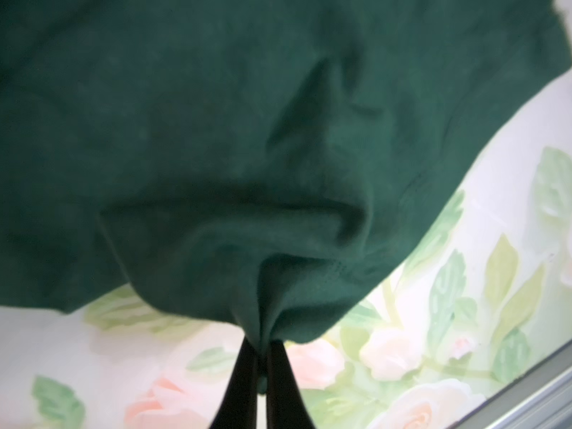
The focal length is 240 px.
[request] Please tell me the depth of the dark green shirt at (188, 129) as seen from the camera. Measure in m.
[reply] Estimated at 0.089 metres.
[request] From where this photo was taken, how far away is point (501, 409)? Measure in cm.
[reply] The depth is 20.8 centimetres.
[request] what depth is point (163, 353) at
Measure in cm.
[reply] It's roughly 11.4 centimetres from the lens.
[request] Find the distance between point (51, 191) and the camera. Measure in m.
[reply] I'd estimate 0.082 metres.
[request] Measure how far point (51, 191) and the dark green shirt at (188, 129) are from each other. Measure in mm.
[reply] Best guess: 55 millimetres.
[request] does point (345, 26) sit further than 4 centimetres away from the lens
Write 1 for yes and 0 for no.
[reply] 1
